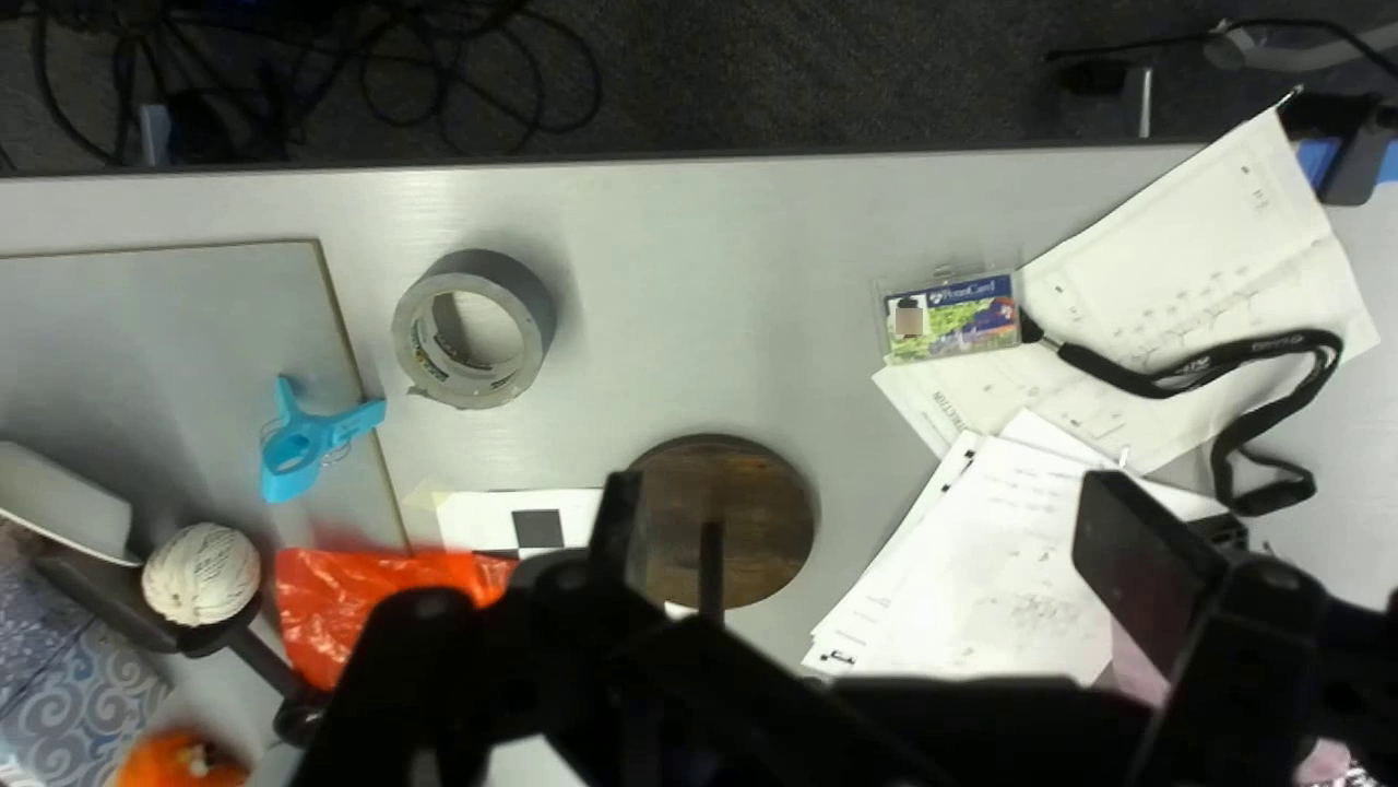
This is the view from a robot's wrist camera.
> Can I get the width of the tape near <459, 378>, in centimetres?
Close to 10.1 cm.
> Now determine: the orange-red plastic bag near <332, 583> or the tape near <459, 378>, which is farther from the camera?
That's the orange-red plastic bag.
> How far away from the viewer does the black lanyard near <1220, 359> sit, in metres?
Looks like 0.569 m.
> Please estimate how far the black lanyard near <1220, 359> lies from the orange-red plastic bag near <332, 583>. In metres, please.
~0.702 m
